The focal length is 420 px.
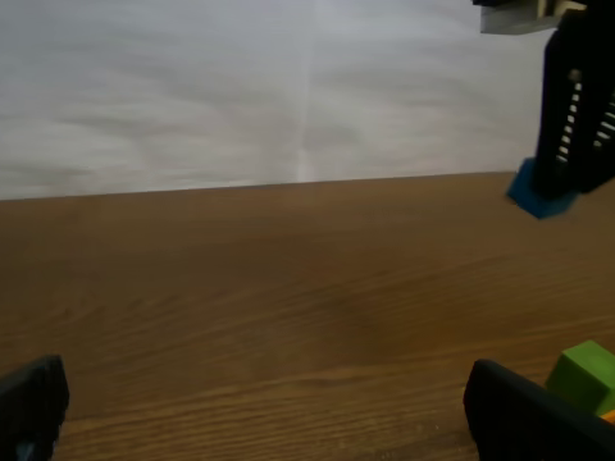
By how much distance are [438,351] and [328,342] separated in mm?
97

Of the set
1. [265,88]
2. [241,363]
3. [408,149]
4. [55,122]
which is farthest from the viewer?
[408,149]

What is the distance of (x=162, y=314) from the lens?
0.373 metres

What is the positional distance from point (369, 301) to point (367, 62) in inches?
15.14

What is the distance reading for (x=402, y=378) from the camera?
346mm

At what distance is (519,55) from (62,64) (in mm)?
702

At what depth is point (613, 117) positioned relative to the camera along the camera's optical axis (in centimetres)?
20.9

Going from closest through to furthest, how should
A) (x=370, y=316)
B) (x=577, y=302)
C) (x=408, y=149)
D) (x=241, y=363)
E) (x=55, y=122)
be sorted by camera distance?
(x=241, y=363) → (x=370, y=316) → (x=577, y=302) → (x=55, y=122) → (x=408, y=149)

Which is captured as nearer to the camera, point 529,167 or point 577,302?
point 529,167

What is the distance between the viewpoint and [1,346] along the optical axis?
0.314m

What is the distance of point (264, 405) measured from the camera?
11.94 inches

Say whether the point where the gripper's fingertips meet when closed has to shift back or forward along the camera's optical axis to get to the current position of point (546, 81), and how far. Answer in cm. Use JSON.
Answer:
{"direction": "forward", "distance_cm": 12.9}

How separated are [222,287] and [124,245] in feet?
0.465

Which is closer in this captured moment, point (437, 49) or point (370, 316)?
point (370, 316)

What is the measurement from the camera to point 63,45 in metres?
0.477

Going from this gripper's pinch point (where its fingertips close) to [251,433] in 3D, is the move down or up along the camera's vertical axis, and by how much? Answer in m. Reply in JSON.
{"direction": "down", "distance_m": 0.104}

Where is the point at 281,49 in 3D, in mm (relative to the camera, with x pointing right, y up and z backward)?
(-38, 254, -581)

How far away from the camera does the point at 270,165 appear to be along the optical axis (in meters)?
0.666

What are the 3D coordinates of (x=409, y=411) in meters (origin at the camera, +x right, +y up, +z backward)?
(0.075, -0.135, -0.317)

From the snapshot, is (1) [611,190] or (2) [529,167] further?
(1) [611,190]

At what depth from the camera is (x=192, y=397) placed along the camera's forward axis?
0.299 m

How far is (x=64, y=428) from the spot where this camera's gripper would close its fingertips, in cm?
24.6

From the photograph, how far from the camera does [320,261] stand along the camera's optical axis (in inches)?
19.16

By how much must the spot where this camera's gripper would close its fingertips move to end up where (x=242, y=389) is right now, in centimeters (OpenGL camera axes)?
(-3.9, -8.6, -21.6)

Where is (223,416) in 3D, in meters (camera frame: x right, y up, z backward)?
(-0.060, -0.133, -0.289)

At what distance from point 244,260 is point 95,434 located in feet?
0.796

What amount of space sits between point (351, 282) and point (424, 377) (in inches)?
5.32
